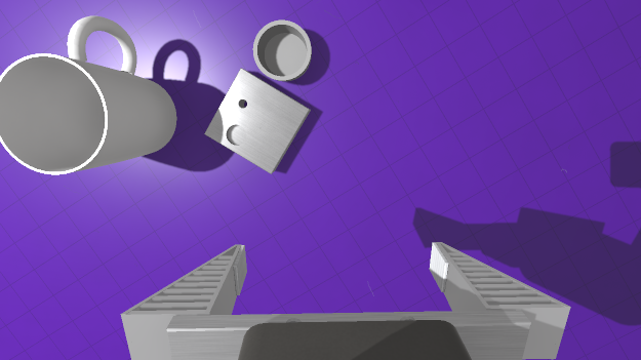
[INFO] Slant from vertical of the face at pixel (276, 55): 90 degrees
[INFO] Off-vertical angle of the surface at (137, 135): 1 degree
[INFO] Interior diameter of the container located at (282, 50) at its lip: 1.7 inches
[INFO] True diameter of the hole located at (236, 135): 0.7 inches
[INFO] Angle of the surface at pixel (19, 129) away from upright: 0 degrees
